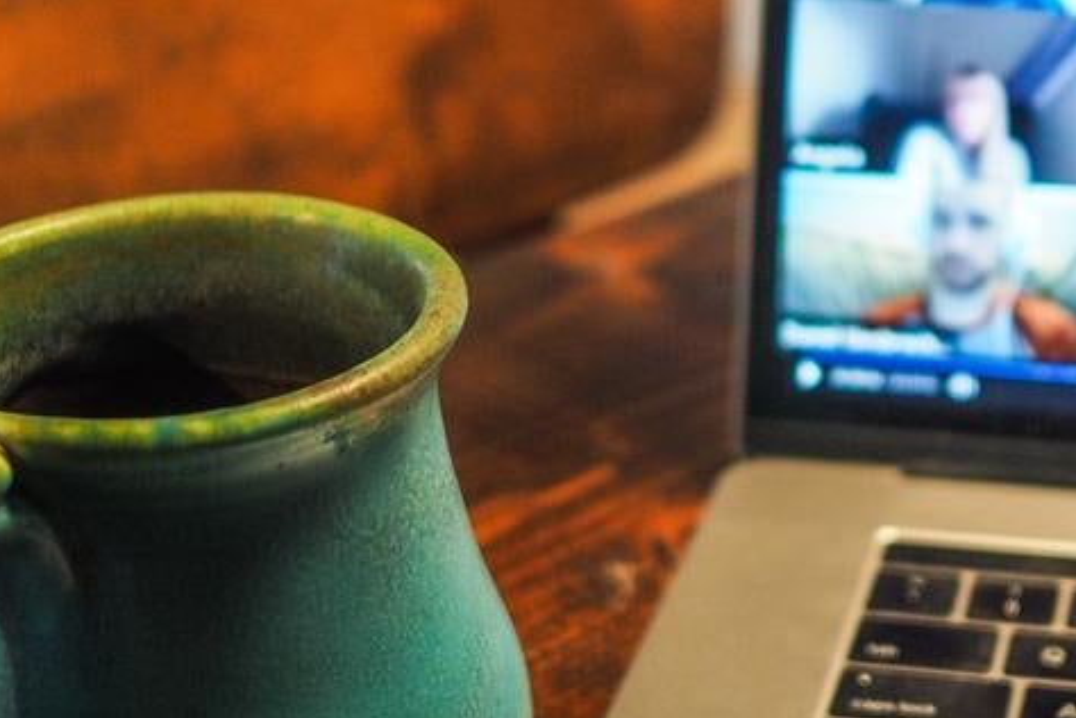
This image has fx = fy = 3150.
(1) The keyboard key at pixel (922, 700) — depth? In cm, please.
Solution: 55.5 centimetres
